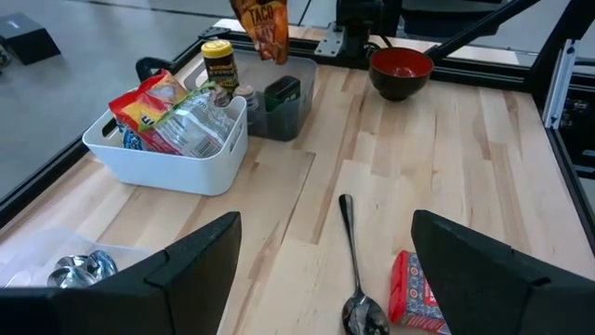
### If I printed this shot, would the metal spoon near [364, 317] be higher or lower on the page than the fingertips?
lower

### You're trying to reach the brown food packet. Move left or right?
left

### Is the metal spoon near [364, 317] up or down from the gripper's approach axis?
down

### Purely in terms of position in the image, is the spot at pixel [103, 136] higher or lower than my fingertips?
higher

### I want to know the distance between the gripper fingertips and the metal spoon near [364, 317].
about 237 mm

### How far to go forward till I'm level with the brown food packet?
about 372 mm

